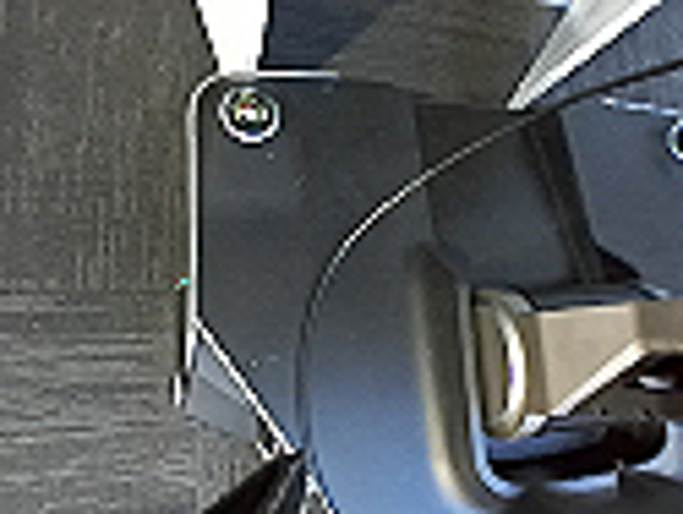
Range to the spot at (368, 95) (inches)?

roughly 20.3 inches

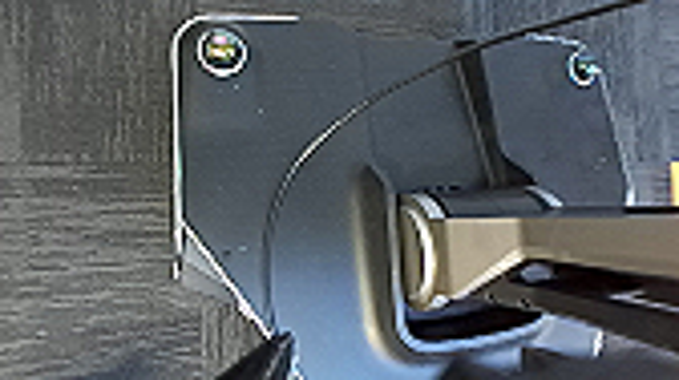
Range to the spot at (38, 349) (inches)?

roughly 22.6 inches

